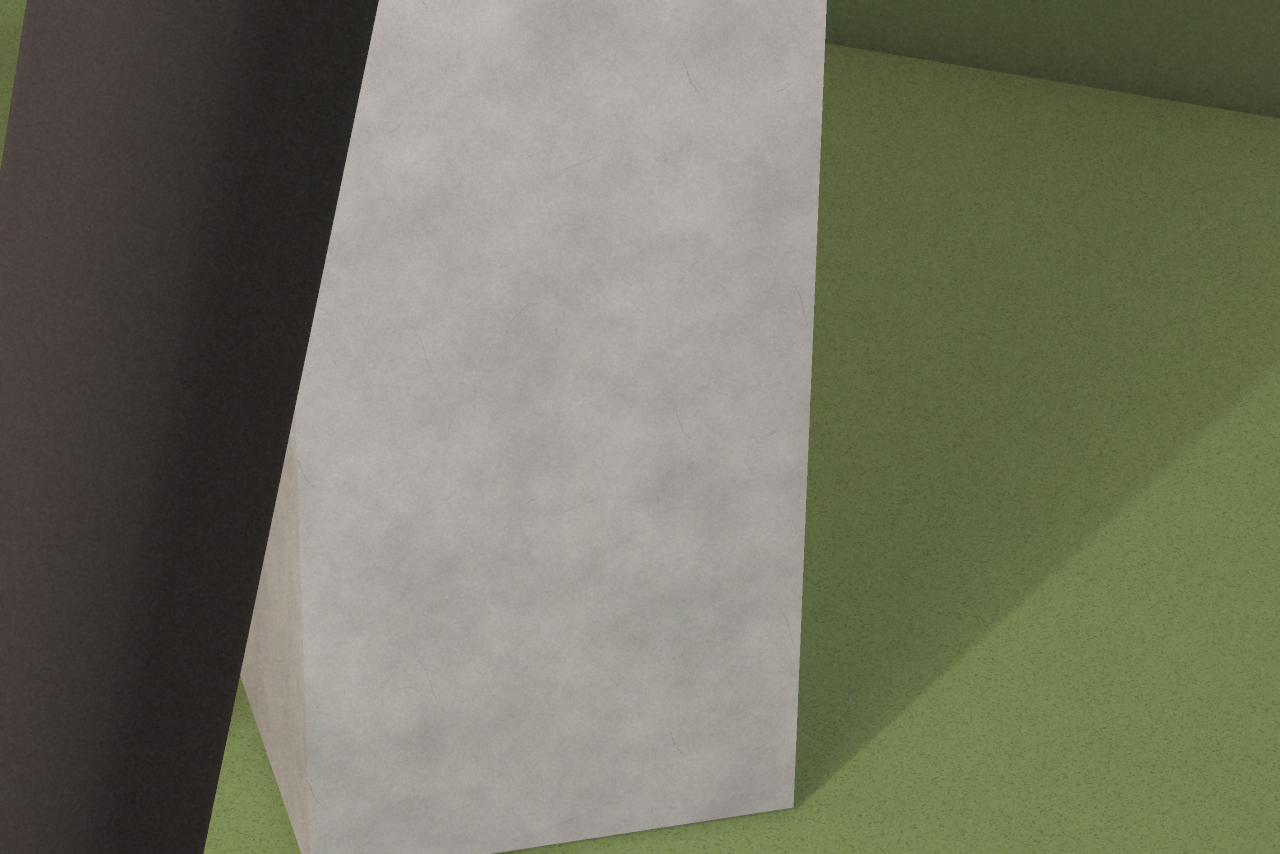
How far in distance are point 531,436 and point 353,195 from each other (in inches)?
7.93

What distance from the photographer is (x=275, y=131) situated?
0.664 meters

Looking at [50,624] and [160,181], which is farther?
[50,624]

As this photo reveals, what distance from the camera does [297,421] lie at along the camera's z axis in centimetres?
232.9

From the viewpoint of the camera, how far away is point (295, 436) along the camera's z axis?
7.663 feet

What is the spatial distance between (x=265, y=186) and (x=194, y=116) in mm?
19

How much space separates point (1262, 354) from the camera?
10.177ft

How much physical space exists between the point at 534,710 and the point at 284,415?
5.821 feet

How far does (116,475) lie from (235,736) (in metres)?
1.960

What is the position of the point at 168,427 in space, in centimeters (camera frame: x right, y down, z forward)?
(-8.1, 0.0, 69.0)

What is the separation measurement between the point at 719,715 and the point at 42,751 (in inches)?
71.00

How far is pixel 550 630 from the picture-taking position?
96.48 inches

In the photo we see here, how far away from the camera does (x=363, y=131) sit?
2248 mm

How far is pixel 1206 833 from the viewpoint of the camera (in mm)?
2559

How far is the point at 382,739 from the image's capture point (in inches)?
96.72

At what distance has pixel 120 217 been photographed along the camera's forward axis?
0.668 metres

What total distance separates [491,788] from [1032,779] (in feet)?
1.195

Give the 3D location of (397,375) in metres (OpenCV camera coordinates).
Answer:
(-0.141, -0.030, 2.332)

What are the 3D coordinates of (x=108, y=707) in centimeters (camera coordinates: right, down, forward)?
(-9.5, 5.0, 72.0)

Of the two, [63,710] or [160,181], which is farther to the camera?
[63,710]
